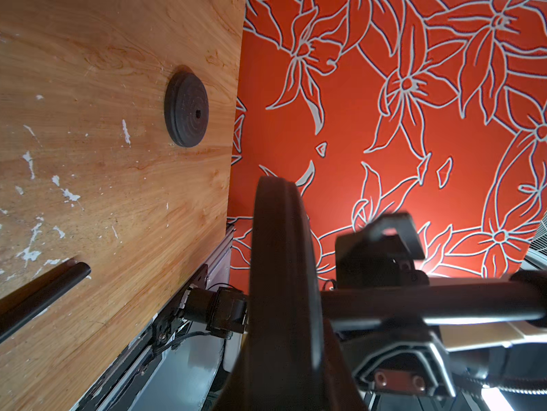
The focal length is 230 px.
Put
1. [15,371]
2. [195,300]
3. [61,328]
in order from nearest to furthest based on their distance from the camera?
[15,371] < [61,328] < [195,300]

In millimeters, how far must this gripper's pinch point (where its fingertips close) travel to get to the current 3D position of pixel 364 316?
62

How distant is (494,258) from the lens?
2.223ft

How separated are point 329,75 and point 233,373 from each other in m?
0.715

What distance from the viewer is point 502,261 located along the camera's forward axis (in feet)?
2.219

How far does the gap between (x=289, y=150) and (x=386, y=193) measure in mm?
325

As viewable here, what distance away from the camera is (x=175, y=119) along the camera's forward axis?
353 mm

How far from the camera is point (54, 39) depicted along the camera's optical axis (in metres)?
0.199

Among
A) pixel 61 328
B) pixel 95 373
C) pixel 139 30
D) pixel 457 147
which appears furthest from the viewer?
pixel 457 147

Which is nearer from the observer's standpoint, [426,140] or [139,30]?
[139,30]

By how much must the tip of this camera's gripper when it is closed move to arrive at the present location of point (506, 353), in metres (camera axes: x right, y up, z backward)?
(0.171, -0.058, -0.069)

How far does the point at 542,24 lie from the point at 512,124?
0.744 ft

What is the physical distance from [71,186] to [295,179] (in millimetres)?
566

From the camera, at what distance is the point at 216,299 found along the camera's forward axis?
518mm

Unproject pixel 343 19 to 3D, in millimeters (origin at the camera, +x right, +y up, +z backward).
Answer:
(192, 470, -597)

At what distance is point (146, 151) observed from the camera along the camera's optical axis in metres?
0.328

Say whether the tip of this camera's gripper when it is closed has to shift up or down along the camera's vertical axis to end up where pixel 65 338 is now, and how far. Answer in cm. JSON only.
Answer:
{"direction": "down", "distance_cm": 8.4}

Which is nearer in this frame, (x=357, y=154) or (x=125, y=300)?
(x=125, y=300)

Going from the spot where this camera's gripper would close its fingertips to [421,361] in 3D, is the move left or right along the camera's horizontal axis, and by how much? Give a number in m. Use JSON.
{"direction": "right", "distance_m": 0.085}

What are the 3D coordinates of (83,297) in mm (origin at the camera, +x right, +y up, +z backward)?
(-211, -96, -277)

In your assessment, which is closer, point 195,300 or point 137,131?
point 137,131

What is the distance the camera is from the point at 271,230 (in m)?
0.076

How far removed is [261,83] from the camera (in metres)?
0.679

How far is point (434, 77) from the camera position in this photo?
0.589 metres

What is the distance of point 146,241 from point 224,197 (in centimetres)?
31.5

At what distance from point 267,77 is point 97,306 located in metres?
0.629

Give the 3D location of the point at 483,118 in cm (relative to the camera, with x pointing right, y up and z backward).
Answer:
(58.4, 22.6, -59.0)
